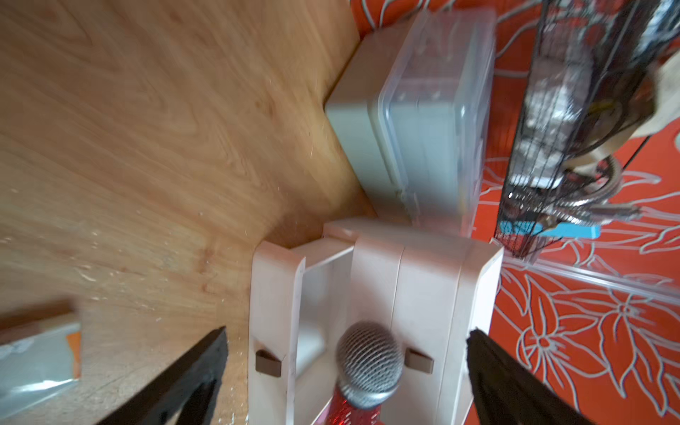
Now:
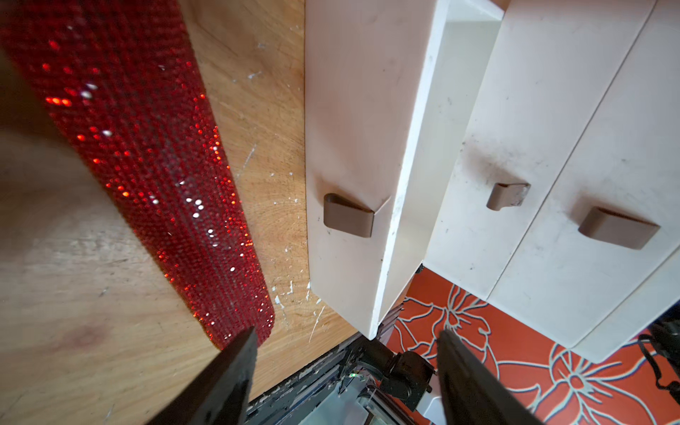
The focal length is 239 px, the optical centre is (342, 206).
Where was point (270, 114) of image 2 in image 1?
[227, 308]
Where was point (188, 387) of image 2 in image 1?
on the gripper
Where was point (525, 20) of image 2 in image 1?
[362, 246]
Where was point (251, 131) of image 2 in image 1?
[216, 319]
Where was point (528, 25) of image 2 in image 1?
[363, 248]
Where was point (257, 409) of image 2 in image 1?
out of view
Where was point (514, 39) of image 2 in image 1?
[359, 253]
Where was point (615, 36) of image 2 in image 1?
[393, 261]
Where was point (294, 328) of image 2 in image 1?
out of view
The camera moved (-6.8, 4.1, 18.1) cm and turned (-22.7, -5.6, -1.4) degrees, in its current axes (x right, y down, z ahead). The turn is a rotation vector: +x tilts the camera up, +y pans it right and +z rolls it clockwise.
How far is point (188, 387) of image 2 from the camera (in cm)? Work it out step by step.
In image 1: it moves with the camera, so can't triangulate
Estimated depth ≈ 6.5 cm
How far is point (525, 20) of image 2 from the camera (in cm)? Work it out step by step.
In image 1: (362, 246)
Lens distortion: small, but non-square pixels can throw off triangulation
Estimated depth ≈ 17.4 cm
